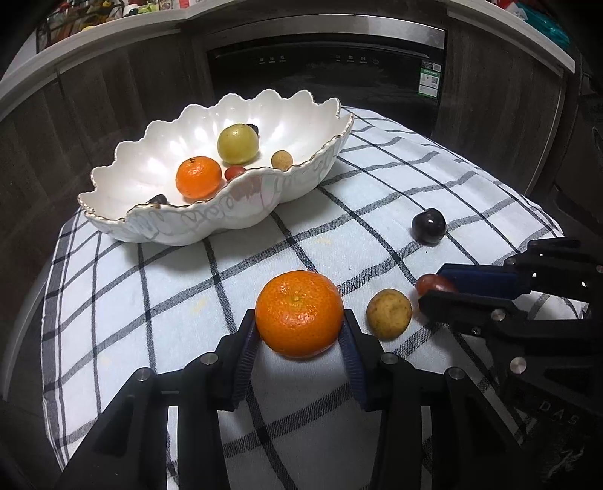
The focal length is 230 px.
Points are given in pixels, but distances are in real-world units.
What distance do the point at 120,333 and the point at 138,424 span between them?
123 mm

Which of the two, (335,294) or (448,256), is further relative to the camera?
(448,256)

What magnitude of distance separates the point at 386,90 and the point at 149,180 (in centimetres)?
49.2

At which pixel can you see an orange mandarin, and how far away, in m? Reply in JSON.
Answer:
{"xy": [300, 314], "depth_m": 0.098}

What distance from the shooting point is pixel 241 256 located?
170mm

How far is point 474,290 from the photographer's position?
10.2 cm

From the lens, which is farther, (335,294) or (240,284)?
(240,284)

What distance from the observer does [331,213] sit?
0.631 feet

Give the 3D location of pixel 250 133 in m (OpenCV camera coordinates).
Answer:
(-0.053, -0.134, 0.223)

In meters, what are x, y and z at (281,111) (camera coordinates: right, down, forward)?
(-0.024, -0.197, 0.270)

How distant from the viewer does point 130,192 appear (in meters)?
0.210

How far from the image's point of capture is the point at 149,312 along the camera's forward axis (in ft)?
0.460

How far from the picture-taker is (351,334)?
0.317ft

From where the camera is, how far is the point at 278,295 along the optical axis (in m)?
0.103

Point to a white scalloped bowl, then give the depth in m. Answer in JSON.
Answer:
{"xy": [241, 222], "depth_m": 0.148}

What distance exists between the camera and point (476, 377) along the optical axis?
0.308ft

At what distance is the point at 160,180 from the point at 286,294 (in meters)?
0.247

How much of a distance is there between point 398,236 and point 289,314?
0.383ft

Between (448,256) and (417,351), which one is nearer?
(417,351)
